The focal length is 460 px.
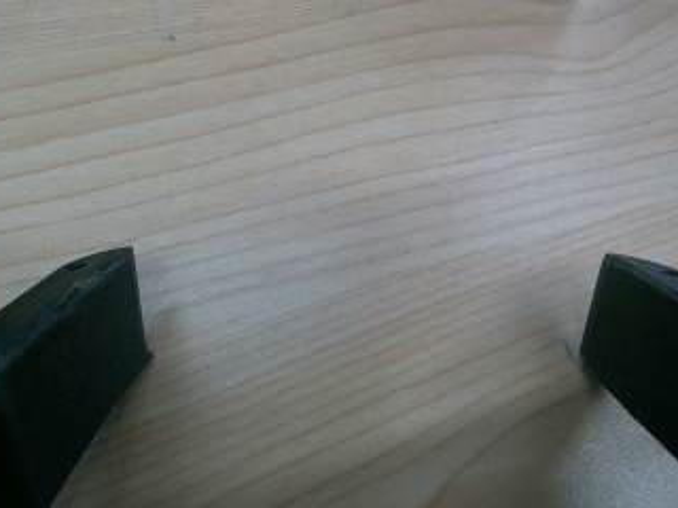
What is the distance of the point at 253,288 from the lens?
0.338 ft

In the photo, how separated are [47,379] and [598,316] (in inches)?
3.54

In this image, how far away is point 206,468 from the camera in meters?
0.09

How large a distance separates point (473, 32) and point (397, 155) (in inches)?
2.09

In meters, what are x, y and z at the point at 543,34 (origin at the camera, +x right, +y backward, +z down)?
(0.062, -0.142, -0.067)

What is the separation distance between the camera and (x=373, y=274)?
106 millimetres

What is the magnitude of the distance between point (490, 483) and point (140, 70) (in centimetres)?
13.5

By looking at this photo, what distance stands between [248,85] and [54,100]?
5.4 cm

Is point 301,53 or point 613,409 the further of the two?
point 301,53

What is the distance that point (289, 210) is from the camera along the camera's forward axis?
112 mm

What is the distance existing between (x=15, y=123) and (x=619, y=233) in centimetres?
15.7

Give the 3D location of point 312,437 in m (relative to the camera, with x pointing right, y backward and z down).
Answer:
(-0.005, -0.091, 0.036)

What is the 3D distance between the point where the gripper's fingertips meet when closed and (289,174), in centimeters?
3.3

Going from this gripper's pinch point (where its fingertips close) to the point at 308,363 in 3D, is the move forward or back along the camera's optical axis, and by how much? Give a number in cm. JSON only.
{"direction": "back", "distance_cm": 1.7}

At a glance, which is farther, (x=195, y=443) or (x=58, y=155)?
(x=58, y=155)

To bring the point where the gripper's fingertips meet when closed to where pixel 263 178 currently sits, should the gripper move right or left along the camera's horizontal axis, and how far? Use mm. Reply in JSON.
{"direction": "left", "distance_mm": 24}

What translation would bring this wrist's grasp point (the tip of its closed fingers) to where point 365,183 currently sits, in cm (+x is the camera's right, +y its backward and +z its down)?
(0.2, -0.2, -2.5)

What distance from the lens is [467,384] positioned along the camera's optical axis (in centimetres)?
9.6

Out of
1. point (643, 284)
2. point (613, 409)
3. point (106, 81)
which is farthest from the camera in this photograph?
point (106, 81)

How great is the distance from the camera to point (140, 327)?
0.08m

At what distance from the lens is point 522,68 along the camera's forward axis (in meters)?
0.14

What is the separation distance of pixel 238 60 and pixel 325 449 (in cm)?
10.7

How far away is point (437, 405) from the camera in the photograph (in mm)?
94

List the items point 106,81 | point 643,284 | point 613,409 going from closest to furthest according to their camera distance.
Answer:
point 643,284, point 613,409, point 106,81

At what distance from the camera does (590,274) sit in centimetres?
10.8

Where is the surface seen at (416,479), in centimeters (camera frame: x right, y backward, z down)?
(1.5, -8.8, 4.3)

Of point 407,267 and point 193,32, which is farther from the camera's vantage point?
point 193,32
